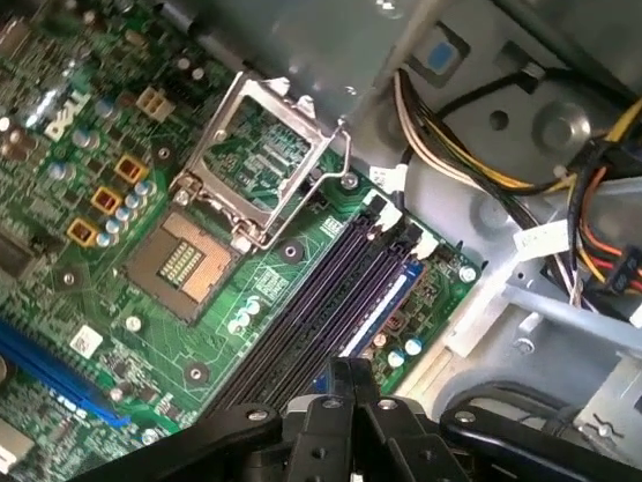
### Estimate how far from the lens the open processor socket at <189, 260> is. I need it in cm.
21.6 cm

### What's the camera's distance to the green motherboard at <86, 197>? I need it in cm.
21.3 cm

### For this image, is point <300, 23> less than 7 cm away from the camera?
no

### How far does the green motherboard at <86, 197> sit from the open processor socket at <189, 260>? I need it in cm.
5.7 cm

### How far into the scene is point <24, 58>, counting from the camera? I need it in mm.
209 mm

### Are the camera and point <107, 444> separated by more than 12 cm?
yes

